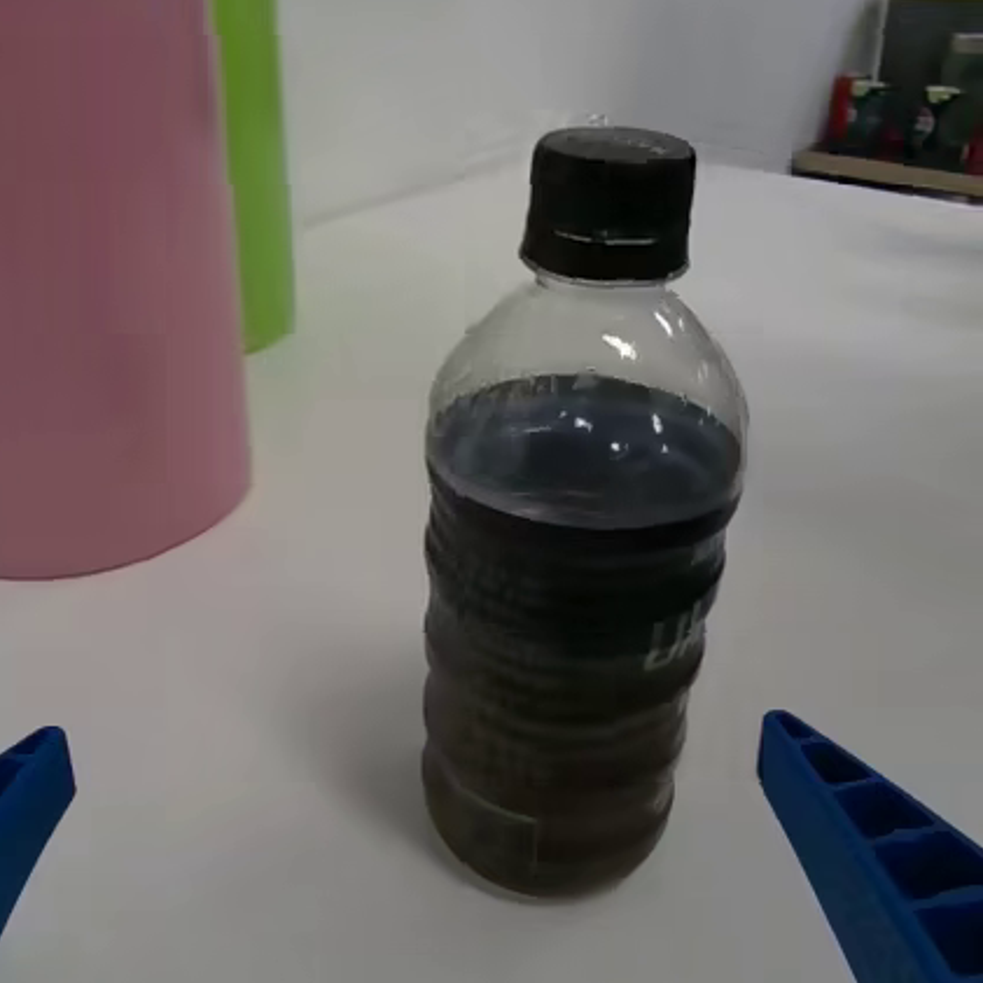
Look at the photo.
**need width of the black cap
(in millimeters) Answer in JSON.**
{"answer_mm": 29}

**Not the length, the width: how wide is the bottle seen at (584,475) (millimeters)? Answer in JSON.**
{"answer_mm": 61}

**At what distance from the camera does the black cap appear (millimeters)? Answer in JSON.**
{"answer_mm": 160}

**Who's farther from the camera here, the pink bin or the bottle seen at (584,475)? Answer in JSON.**
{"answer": "pink bin"}

**Quick check: how far is the bottle seen at (584,475) from the pink bin seen at (52,283) (millimeters)? Answer in JSON.**
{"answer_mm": 209}

